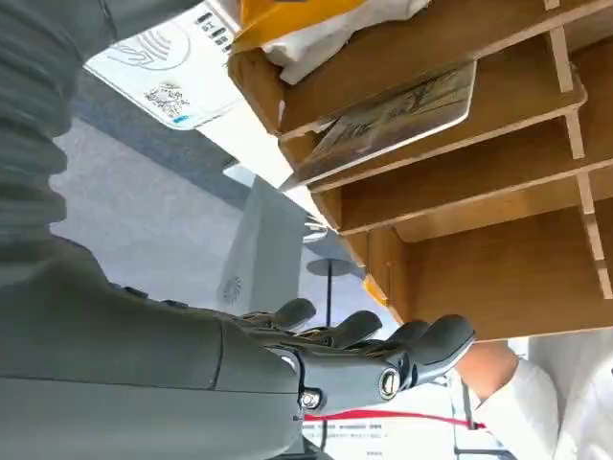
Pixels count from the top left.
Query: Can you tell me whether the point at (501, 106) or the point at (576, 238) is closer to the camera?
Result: The point at (501, 106)
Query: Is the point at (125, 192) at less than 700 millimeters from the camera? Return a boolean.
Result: False
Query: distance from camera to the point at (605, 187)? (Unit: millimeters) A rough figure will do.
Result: 186 millimeters
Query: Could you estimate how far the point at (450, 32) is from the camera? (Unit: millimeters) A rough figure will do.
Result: 129 millimeters
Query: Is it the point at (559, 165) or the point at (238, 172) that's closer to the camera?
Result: The point at (559, 165)
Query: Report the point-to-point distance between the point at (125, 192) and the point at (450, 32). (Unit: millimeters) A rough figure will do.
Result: 1864 millimeters
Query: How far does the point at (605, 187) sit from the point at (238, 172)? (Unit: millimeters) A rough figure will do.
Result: 1484 millimeters
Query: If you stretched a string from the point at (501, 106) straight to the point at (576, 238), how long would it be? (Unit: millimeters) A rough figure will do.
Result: 99 millimeters
